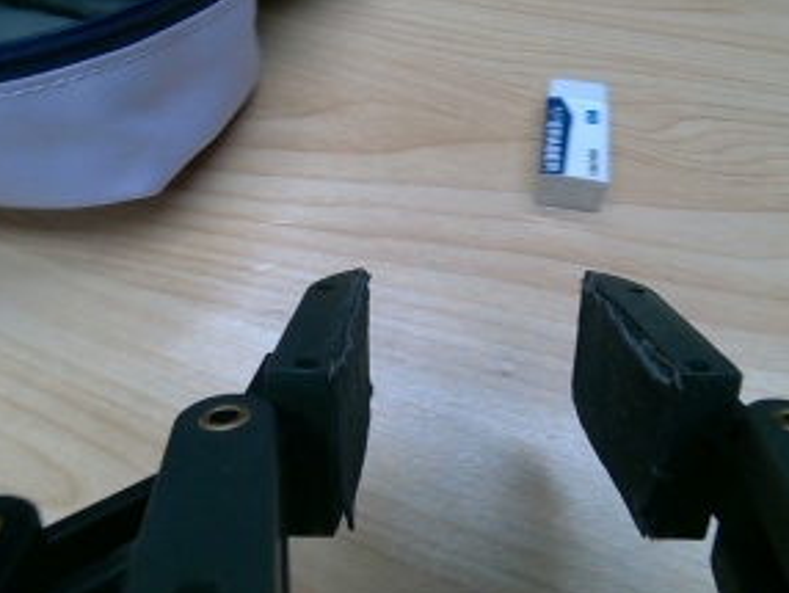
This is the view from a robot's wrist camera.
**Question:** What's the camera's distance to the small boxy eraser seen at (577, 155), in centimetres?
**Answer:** 15.6cm

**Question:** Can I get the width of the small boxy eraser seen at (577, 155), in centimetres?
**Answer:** 1.7cm

